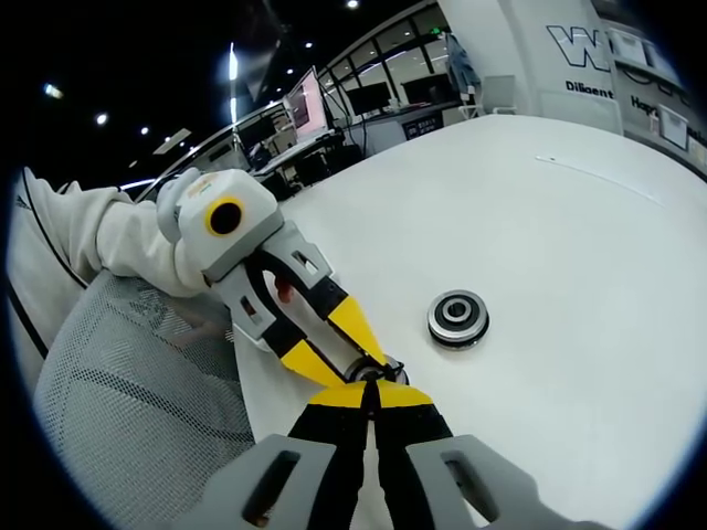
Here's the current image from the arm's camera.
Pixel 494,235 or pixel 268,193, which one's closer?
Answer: pixel 268,193
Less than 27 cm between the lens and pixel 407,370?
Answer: yep
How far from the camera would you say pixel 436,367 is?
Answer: 14.3 cm
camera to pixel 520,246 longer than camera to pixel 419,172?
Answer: nope
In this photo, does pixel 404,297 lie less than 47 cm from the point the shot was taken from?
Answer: yep
